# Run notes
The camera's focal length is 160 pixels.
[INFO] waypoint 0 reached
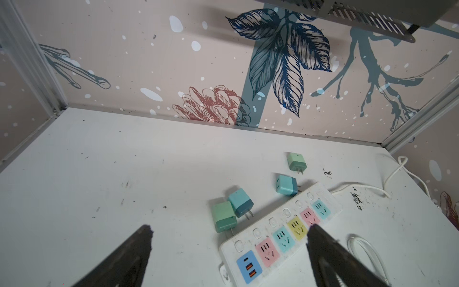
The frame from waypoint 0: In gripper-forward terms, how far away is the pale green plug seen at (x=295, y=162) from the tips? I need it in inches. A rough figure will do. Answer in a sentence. The forward offset of the pale green plug seen at (x=295, y=162) from the gripper's fingertips along the gripper's axis is 13 inches.
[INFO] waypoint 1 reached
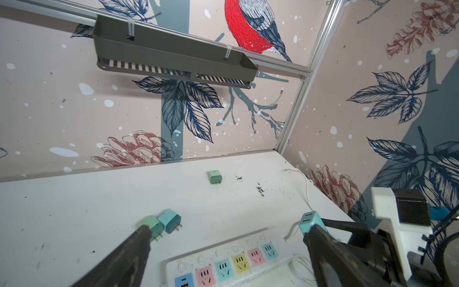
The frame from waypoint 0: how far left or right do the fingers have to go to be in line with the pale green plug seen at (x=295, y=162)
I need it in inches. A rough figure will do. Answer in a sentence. Laterally, the pale green plug seen at (x=295, y=162) lies away from the gripper tips by 8 inches to the right.
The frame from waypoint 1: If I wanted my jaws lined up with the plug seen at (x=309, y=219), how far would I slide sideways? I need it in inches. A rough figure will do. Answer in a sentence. In the left-right direction, the plug seen at (x=309, y=219) is displaced from the claw by 5 inches to the right.
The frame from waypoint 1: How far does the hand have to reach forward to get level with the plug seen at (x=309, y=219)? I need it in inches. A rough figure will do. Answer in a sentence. The approach depth from the fingertips to the plug seen at (x=309, y=219) is about 5 inches.
